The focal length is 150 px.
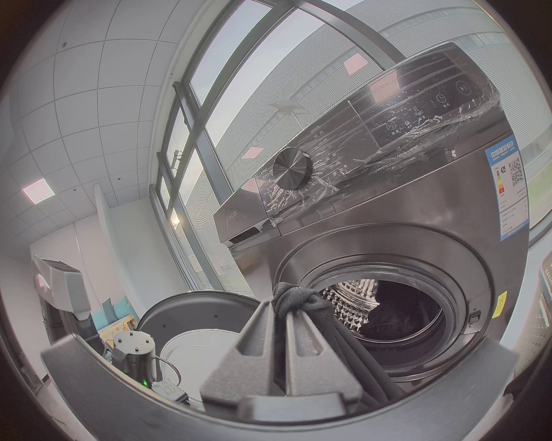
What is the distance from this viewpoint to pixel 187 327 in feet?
0.835

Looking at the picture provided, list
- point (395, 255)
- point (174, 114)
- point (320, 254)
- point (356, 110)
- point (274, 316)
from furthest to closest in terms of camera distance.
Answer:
point (174, 114) → point (320, 254) → point (395, 255) → point (356, 110) → point (274, 316)

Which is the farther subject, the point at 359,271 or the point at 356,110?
the point at 359,271

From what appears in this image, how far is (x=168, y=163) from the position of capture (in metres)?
2.310

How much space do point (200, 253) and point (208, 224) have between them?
69.2 centimetres

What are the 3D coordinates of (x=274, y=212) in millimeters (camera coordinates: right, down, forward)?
(-3, -12, 241)

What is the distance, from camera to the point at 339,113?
0.150 metres

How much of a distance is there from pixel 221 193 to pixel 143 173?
8.779ft

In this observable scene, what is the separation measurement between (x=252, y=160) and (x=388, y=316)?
1264 millimetres

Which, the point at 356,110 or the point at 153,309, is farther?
the point at 153,309

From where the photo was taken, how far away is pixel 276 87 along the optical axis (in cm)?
85.9

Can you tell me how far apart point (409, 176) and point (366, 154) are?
5.3 cm

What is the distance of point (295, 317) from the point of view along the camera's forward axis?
6.6 centimetres

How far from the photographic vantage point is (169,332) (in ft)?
0.787

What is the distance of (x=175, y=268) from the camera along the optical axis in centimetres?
282.0

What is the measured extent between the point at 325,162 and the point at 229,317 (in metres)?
0.347

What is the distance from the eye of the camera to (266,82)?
34.83 inches

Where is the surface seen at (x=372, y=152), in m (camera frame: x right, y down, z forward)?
(0.102, -0.072, 0.135)

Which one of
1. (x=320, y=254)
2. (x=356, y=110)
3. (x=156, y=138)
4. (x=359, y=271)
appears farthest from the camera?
(x=156, y=138)

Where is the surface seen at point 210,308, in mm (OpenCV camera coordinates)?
(-142, 192, 277)

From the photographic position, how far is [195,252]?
227.7 centimetres

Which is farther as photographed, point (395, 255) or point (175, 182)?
point (175, 182)

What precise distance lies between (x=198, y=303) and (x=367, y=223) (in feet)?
1.139
